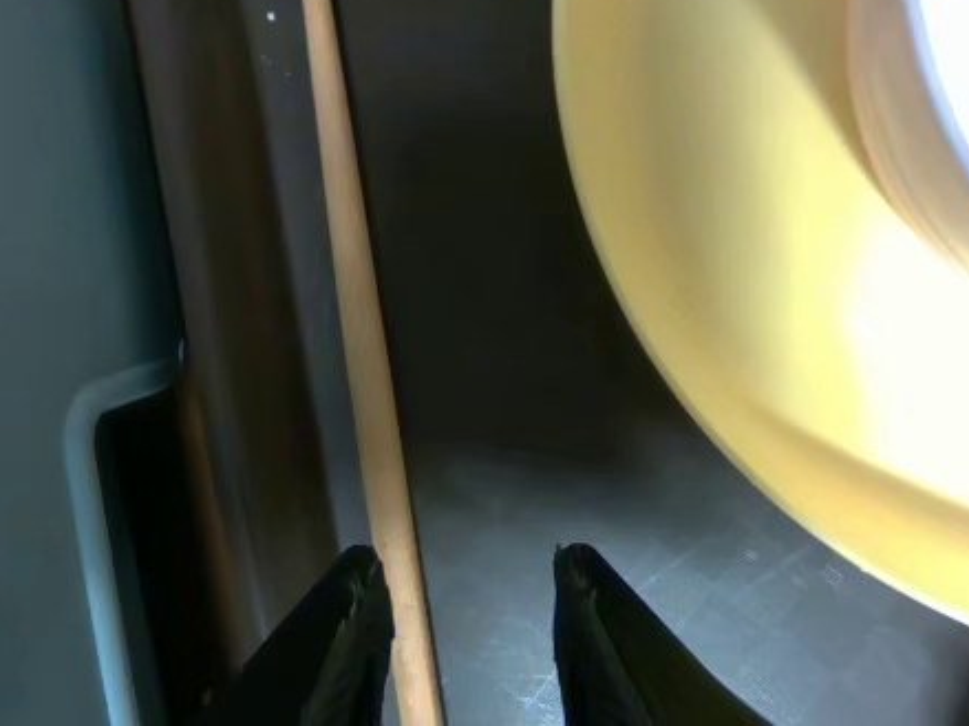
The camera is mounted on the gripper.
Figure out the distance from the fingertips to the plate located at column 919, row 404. Roughly 7.8 cm.
